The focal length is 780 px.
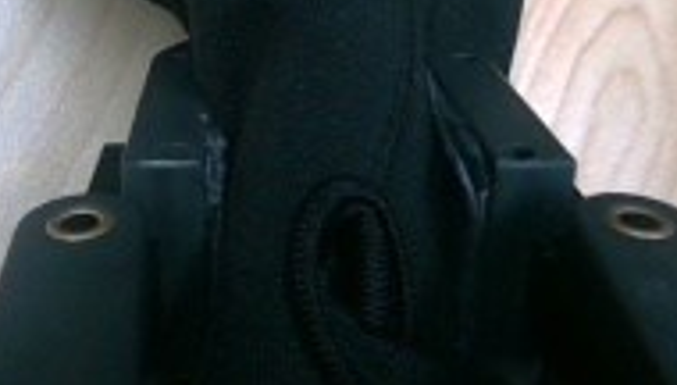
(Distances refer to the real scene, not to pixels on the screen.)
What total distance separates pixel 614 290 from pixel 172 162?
44mm

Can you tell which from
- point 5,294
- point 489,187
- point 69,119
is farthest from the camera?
point 69,119

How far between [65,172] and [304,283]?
0.051m

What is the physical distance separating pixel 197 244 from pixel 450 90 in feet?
0.119

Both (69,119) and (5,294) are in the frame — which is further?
(69,119)

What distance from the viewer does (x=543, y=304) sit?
0.287 ft

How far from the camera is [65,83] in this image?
0.117 metres

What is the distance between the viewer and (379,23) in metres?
0.094

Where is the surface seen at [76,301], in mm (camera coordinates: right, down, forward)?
(-22, 9, 65)

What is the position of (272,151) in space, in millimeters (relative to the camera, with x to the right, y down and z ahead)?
(-8, -5, 86)

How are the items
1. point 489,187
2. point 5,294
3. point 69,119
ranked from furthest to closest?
point 69,119, point 489,187, point 5,294

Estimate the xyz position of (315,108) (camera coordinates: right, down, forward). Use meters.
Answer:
(-0.003, -0.010, 0.088)

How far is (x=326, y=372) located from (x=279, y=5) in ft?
0.141

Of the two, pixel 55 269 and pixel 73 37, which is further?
pixel 73 37

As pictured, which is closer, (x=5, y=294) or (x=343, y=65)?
(x=5, y=294)

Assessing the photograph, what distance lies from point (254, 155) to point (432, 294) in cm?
2.6

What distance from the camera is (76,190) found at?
0.376ft

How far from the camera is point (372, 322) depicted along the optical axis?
0.284 ft

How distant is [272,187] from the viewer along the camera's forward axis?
0.279 ft

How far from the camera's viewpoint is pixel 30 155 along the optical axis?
0.373ft

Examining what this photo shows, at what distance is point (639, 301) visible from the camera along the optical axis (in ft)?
0.225

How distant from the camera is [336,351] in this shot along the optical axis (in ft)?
0.273

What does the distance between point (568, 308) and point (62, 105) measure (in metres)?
0.079
